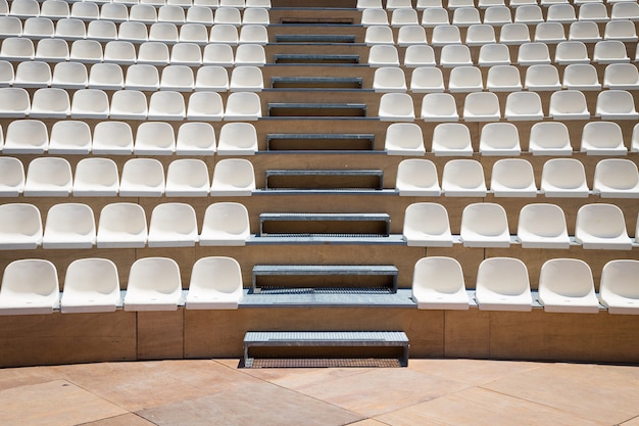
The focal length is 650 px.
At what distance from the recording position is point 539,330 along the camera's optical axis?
380 centimetres

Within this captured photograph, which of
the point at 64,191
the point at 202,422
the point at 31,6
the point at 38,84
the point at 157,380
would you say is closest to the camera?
the point at 202,422

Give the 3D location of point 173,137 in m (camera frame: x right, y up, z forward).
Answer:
(-1.15, 0.59, 5.11)

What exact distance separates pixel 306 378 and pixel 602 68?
467cm

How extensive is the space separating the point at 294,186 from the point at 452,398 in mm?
2339

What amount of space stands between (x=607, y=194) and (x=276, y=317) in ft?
8.31

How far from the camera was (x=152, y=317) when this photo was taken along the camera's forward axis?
3.76m

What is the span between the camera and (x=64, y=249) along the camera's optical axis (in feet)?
13.6

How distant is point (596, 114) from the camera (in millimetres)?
5598

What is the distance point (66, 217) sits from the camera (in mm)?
4223

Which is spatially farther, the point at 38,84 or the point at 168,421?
the point at 38,84

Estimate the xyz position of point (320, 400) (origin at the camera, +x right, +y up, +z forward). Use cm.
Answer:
(0, -89, 310)

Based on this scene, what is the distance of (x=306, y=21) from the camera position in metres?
7.79

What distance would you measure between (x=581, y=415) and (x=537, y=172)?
241cm

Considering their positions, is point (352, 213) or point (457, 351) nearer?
point (457, 351)

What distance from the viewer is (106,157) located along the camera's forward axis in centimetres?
493

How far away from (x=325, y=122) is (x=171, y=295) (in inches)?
88.0

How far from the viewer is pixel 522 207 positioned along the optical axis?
4617 mm

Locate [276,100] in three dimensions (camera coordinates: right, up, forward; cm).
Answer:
(-40, 103, 597)

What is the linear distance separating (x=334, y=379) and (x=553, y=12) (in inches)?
228

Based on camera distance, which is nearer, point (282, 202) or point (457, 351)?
point (457, 351)

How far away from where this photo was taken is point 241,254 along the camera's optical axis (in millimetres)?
4246

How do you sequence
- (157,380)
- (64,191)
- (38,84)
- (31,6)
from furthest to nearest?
1. (31,6)
2. (38,84)
3. (64,191)
4. (157,380)
